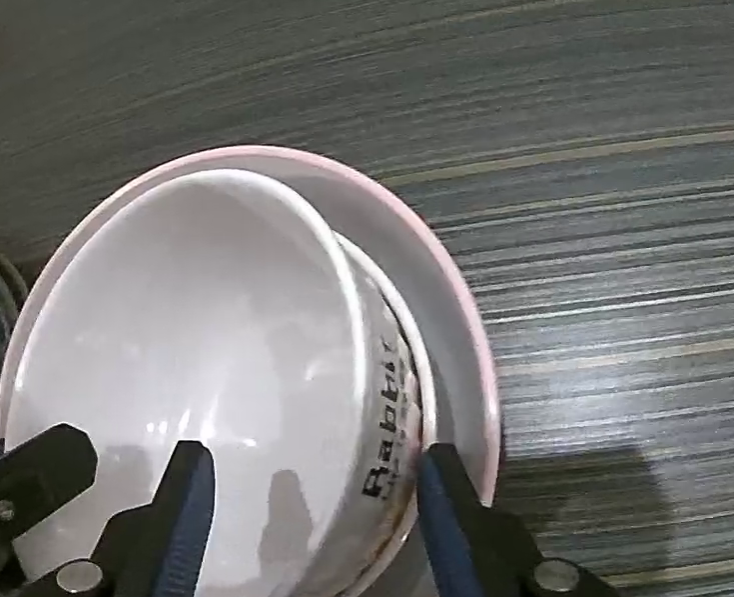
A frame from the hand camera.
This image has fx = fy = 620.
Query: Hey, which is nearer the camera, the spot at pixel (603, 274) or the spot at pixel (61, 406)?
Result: The spot at pixel (61, 406), it seems.
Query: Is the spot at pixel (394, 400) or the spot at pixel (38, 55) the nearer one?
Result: The closer one is the spot at pixel (394, 400).
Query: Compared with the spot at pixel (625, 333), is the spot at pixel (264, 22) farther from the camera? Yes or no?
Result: Yes
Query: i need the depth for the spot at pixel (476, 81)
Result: That's 9.0 inches.
